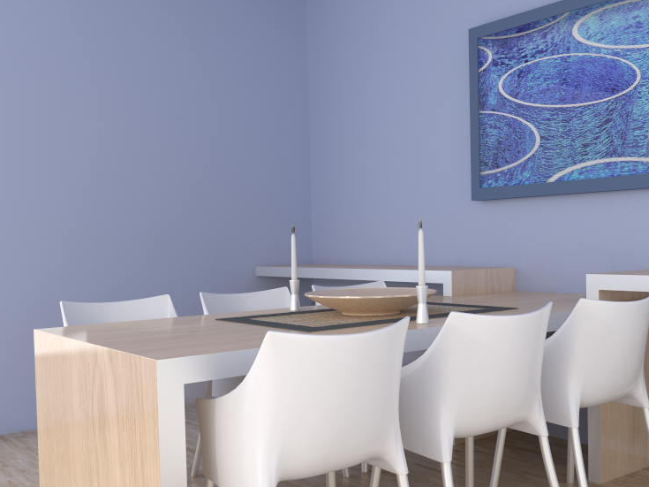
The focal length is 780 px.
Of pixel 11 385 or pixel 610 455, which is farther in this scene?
pixel 11 385

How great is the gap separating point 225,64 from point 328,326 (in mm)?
3014

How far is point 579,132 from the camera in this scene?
357 cm

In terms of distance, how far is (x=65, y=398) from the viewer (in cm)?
246

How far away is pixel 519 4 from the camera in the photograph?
155 inches

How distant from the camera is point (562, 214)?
3.74 metres

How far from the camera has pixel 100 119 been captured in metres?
4.62

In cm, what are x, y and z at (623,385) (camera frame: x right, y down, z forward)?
(104, 49, 264)

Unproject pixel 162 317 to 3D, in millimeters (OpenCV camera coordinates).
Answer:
(-657, 303, 3232)

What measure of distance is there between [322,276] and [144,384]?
265cm

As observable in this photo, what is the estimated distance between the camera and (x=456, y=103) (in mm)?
4305

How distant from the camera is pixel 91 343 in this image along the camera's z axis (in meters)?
2.27

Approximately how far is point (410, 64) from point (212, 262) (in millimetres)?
1729

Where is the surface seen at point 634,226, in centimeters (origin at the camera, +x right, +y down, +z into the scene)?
(138, -8, 342)

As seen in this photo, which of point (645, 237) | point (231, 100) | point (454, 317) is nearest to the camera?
point (454, 317)

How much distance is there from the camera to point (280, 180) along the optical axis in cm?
532

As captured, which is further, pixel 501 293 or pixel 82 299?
pixel 82 299

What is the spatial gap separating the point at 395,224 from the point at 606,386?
2.30 meters

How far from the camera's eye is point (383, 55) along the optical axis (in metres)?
4.80

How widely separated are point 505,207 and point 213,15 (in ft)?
7.54

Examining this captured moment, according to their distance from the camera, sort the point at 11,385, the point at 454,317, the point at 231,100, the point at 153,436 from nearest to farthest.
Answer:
the point at 153,436
the point at 454,317
the point at 11,385
the point at 231,100

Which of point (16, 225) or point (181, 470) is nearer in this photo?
point (181, 470)

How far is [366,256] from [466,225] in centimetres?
90
